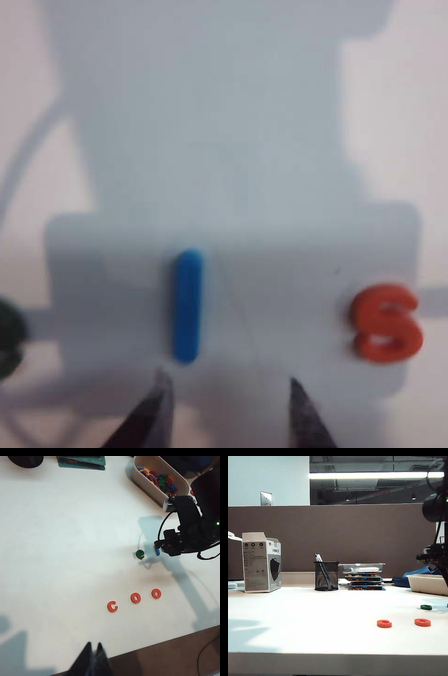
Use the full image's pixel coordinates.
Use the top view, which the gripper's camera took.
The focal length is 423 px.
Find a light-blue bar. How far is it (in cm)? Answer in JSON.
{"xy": [186, 303], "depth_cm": 11.9}
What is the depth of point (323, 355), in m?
0.13
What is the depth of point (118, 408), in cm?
13.1
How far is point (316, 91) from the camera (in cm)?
11.1
